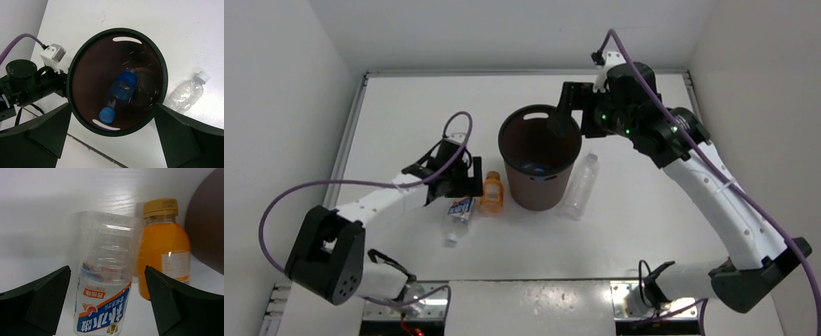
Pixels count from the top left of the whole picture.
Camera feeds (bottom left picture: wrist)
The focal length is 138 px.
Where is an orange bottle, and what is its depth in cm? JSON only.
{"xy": [164, 255], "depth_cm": 14.9}
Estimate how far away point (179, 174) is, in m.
0.18
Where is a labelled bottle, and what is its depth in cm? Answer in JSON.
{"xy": [105, 283], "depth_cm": 14.1}
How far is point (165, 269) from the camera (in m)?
0.15
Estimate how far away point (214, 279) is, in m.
0.24
